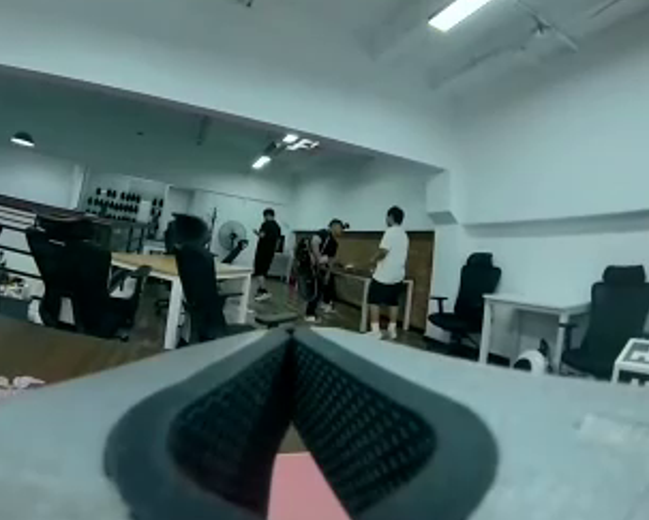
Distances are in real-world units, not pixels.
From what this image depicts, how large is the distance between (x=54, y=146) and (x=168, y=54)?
251.7 centimetres

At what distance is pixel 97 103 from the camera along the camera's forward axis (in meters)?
3.308

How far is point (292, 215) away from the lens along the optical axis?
16.188 feet

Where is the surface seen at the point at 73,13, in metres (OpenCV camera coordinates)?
(-2.121, -1.958, 1.665)

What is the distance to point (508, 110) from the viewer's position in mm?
2919

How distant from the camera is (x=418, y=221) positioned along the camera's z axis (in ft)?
14.307

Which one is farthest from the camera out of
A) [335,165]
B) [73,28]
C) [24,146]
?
[335,165]

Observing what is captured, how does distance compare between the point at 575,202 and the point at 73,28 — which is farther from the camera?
the point at 575,202

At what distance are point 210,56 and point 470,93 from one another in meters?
2.936

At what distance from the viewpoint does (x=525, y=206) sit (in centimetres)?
290.4

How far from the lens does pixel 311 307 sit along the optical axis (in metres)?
4.506

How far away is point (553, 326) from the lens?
111.31 inches

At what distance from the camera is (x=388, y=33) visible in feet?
8.845

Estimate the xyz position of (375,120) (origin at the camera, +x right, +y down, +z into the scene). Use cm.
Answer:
(56.6, -140.7, 311.3)

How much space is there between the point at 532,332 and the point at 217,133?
4.467m

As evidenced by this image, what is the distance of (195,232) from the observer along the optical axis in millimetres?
1473

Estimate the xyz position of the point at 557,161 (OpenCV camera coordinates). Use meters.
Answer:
(2.143, -0.752, 2.562)

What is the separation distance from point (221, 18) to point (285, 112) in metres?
1.109

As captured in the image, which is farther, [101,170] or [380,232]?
[380,232]

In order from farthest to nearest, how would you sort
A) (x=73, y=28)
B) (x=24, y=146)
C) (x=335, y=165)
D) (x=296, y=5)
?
1. (x=335, y=165)
2. (x=24, y=146)
3. (x=296, y=5)
4. (x=73, y=28)

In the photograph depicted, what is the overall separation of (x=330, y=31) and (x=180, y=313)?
9.924 ft

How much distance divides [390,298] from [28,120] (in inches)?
208.77

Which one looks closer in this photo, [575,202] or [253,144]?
[575,202]
